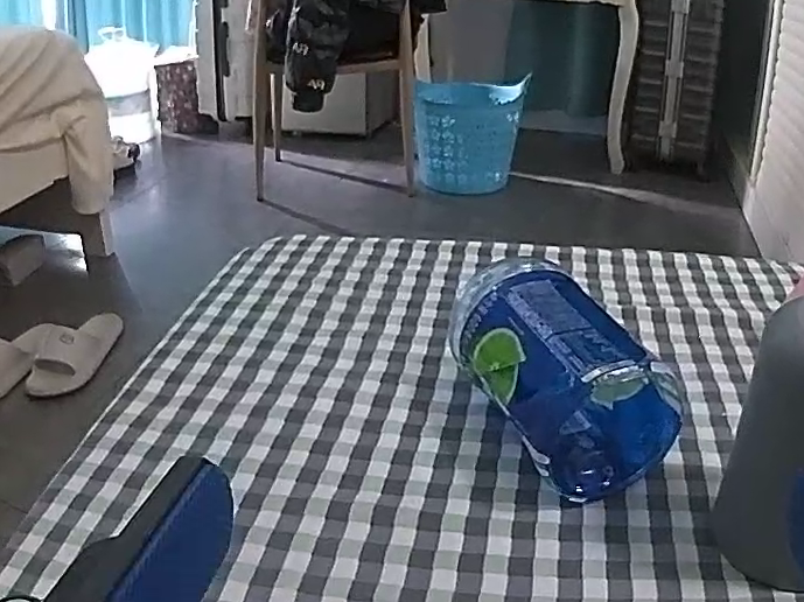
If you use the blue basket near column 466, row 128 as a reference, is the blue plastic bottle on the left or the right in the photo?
right
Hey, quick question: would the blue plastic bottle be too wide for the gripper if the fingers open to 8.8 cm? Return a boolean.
false
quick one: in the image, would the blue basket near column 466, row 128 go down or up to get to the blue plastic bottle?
down
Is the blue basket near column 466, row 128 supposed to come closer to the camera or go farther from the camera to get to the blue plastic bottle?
closer
